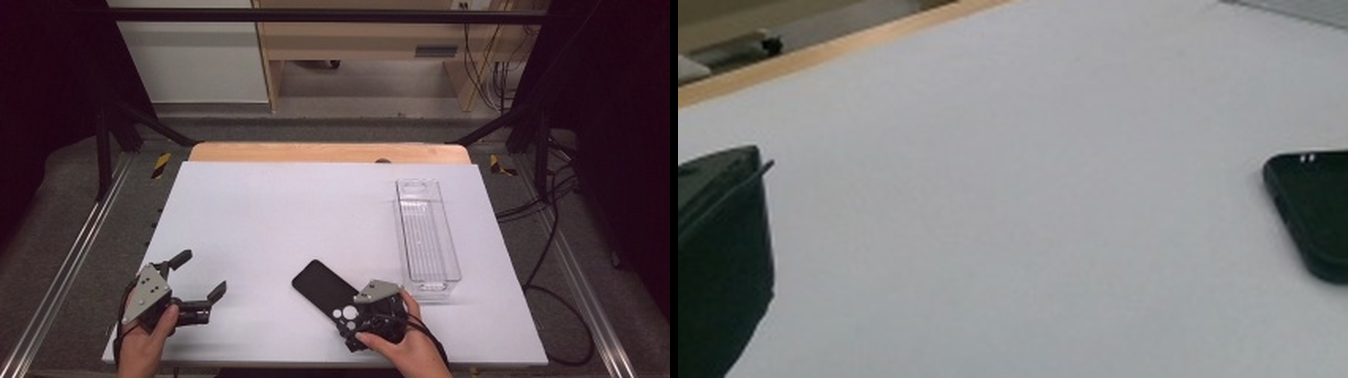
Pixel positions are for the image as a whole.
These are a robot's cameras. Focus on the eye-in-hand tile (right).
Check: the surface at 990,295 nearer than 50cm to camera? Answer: yes
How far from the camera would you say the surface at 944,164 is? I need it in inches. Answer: Close to 12.9in.
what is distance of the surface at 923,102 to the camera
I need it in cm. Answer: Around 38.7cm.
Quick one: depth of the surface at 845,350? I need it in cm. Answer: 22.9cm.
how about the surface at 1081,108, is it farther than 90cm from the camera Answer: no
